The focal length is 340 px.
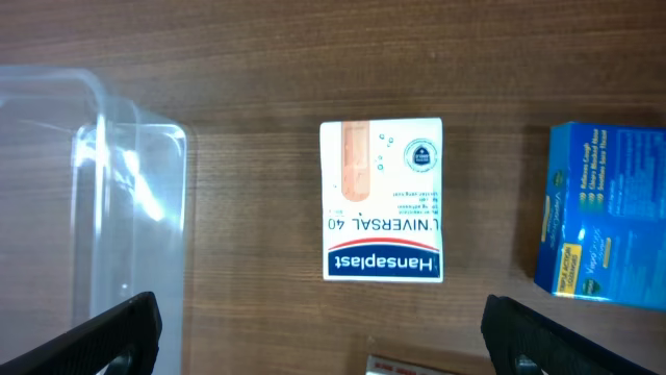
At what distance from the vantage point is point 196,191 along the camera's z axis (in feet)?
0.96

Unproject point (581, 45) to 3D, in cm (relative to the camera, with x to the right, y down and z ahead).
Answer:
(18.9, -10.6, 25.2)

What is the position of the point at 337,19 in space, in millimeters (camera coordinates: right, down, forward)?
(6, -139, 280)

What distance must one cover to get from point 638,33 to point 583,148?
0.11m

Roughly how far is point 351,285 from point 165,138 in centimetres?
20.6

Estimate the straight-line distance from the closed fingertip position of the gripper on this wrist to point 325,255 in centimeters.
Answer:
14.2

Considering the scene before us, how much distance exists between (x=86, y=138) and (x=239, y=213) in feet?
0.55

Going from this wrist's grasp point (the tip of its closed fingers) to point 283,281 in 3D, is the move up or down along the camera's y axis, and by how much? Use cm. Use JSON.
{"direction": "down", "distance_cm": 4.4}

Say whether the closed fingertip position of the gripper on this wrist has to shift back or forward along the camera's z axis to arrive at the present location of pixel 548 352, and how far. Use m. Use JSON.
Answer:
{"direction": "back", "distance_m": 0.026}

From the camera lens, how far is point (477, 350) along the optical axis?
0.26 metres

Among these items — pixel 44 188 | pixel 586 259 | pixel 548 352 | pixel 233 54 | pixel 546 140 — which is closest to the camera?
pixel 548 352

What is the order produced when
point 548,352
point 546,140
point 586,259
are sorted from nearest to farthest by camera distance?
point 548,352, point 586,259, point 546,140

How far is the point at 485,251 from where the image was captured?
0.26 m

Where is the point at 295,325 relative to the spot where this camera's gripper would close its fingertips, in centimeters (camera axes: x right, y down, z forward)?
(-2.8, 7.9, 18.2)

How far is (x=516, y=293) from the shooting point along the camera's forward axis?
0.829ft

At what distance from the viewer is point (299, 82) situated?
0.928 ft

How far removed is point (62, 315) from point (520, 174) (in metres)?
0.42

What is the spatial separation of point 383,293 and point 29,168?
0.35 m

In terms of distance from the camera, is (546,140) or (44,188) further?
(44,188)

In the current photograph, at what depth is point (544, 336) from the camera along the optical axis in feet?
0.23

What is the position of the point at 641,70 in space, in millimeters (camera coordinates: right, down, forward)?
(228, -85, 245)

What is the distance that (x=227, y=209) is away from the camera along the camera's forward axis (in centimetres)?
28.8

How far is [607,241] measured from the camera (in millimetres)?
217

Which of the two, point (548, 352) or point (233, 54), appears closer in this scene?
point (548, 352)

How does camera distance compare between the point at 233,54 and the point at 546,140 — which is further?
the point at 233,54

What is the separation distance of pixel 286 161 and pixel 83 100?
0.21 metres

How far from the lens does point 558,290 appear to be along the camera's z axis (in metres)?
0.22
